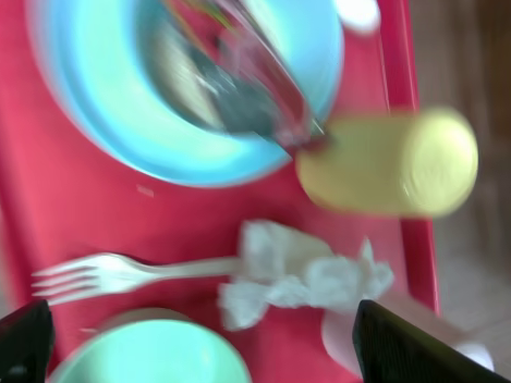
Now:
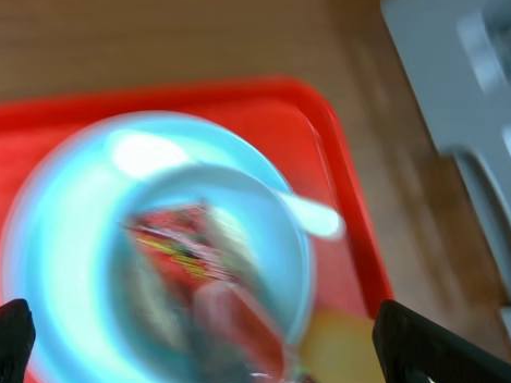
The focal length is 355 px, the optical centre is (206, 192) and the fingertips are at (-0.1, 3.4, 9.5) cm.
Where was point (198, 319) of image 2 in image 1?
[223, 64]
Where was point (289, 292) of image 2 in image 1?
[310, 74]
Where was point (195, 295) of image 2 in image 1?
[221, 41]
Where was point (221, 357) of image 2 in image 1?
[245, 95]
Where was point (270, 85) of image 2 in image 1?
out of view
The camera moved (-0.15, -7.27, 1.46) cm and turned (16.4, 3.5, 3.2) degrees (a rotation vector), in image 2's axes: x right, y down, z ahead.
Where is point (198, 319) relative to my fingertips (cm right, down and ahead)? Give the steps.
Match in image 1: (223, 64)
Lens distortion: small
Without the rotation = (223, 64) rotated by (-16.4, -3.5, -3.2) degrees = (197, 171)
Parallax in y = 171 - 319 = -148 px
Pixels from centre = 171 - 192 = -21 px
Depth = (focal length * move down - pixels from centre * move ahead) / parallax = (355 * (-7.27) - (-21) * 1.46) / (-148) = (-2580.85 - (-30.66)) / (-148) = -2550.19 / (-148) = 17.2 cm
Right of the camera = (x - centre x) * depth / focal length = (198 - 206) * 17.2 / 355 = -0.4 cm
Down from the camera = (y - centre y) * depth / focal length = (319 - 192) * 17.2 / 355 = 6.2 cm
Offset = (right, down, depth) - fingertips = (-0.4, 6.2, 17.2) - (-0.1, 3.4, 9.5) = (-0.3, 2.8, 7.7) cm
Between the fingers? no
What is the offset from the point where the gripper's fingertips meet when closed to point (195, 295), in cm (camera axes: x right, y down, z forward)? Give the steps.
Match in image 1: (221, 41)
Lens distortion: small
Without the rotation = (221, 41) rotated by (-16.4, -3.5, -3.2) degrees = (194, 151)
Parallax in y = 151 - 295 = -144 px
Pixels from centre = 151 - 192 = -41 px
Depth = (focal length * move down - pixels from centre * move ahead) / parallax = (355 * (-7.27) - (-41) * 1.46) / (-144) = (-2580.85 - (-59.86)) / (-144) = -2520.99 / (-144) = 17.5 cm
Right of the camera = (x - centre x) * depth / focal length = (195 - 206) * 17.5 / 355 = -0.5 cm
Down from the camera = (y - centre y) * depth / focal length = (295 - 192) * 17.5 / 355 = 5.1 cm
Offset = (right, down, depth) - fingertips = (-0.5, 5.1, 17.5) - (-0.1, 3.4, 9.5) = (-0.4, 1.7, 8.0) cm
Between the fingers? no
